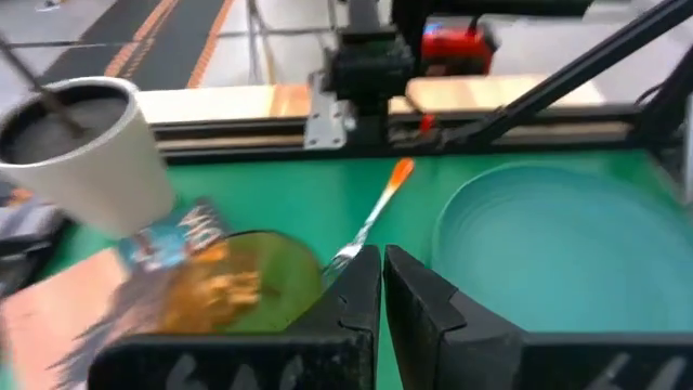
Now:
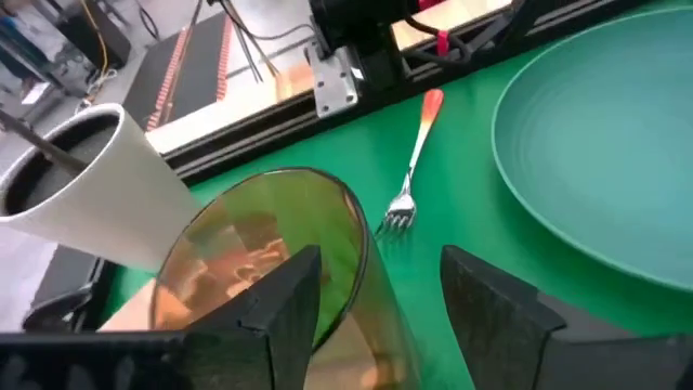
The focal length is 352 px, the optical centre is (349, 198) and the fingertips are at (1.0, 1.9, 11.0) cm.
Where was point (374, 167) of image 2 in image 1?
[338, 209]
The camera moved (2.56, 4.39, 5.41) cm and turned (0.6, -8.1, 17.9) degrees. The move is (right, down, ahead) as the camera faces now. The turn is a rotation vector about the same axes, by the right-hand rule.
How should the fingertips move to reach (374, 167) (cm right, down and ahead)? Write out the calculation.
Same point in image 1: (338, 209)
Lens distortion: small
Without the rotation = (338, 209) rotated by (-0.6, 8.1, -17.9) degrees = (392, 208)
Shift in y = 208 − 167 = 41 px
Pixels from centre = 208 − 198 = 10 px
Depth = (focal length × move down − pixels from centre × move ahead) / shift = (352 × 4.39 − 10 × 5.41) / 41 = (1545.28 − 54.1) / 41 = 1491.18 / 41 = 36.4 cm
Right of the camera = (x − centre x) × depth / focal length = (374 − 349) × 36.4 / 352 = 2.6 cm
Down from the camera = (y − centre y) × depth / focal length = (167 − 198) × 36.4 / 352 = -3.2 cm
Offset = (right, down, depth) − fingertips = (2.6, -3.2, 36.4) − (1.0, 1.9, 11.0) = (1.6, -5.1, 25.4) cm
Would the fingertips close on that exact spot? no
